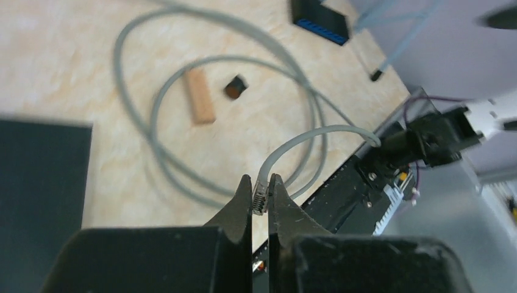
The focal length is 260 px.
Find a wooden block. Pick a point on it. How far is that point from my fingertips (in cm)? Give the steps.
Where the fingertips would meet: pixel (262, 181), depth ≈ 14.9 cm
Wooden block: pixel (203, 113), depth ≈ 34.0 cm
Ahead = object depth − fingertip depth = 34.0 − 14.9 = 19.1 cm
Right of the fingertips ≈ -7.6 cm
Down from the fingertips ≈ -6.2 cm
Total distance = √(ahead² + right² + down²) = √(19.1² + (-7.6)² + (-6.2)²) = 21.5 cm
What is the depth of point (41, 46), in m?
0.28
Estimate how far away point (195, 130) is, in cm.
34.1
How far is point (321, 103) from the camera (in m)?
0.49
